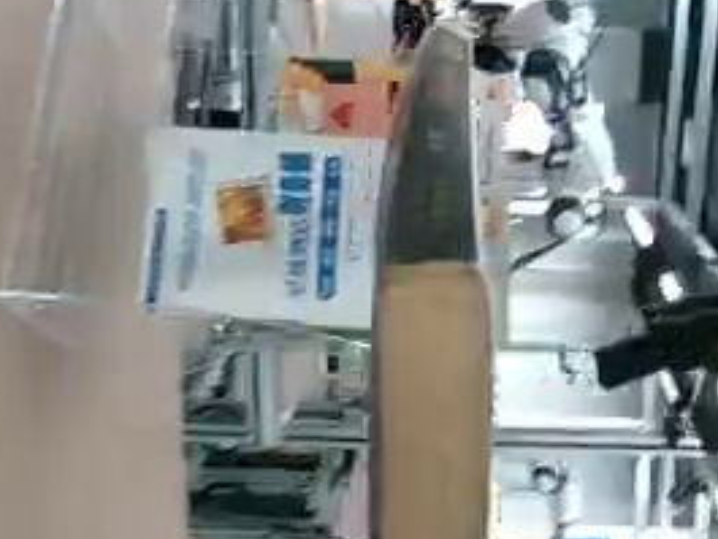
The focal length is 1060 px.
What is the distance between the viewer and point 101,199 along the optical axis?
1072mm

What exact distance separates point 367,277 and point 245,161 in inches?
5.86

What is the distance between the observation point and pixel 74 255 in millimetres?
1016

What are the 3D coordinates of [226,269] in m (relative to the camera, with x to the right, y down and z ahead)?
(-0.110, 0.000, 0.921)

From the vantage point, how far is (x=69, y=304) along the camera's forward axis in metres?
1.007

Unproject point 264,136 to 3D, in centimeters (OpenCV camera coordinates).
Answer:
(-8.2, -11.8, 95.2)

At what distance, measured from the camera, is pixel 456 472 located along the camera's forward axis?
11.5 cm

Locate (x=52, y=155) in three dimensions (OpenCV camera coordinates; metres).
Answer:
(-0.263, -0.099, 0.957)

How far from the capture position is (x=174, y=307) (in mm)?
910

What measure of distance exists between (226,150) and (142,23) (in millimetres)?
295

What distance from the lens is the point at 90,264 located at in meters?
1.056

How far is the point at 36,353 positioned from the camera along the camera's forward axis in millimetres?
937

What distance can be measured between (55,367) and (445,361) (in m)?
0.911

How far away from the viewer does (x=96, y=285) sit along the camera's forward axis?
3.528ft

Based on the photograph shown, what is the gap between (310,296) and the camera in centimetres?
91.9
